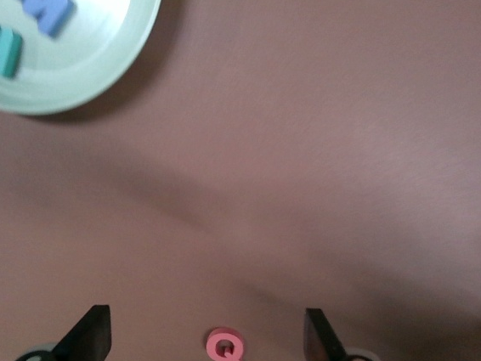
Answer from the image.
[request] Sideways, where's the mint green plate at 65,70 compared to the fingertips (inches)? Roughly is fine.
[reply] Left 4 in.
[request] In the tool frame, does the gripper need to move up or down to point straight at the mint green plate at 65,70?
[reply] Up.
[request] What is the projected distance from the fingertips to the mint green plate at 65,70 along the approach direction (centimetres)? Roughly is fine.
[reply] About 8 cm.
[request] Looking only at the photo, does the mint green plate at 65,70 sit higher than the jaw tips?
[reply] Yes.
